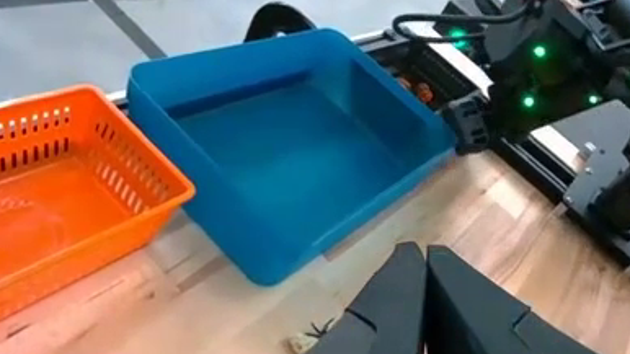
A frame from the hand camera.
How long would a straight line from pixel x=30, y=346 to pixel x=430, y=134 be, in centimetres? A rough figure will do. 37
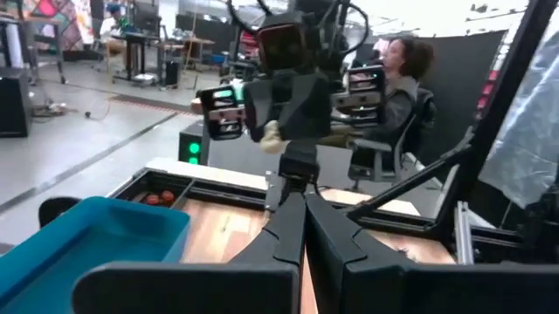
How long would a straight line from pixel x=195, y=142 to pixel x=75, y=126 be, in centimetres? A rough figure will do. 205
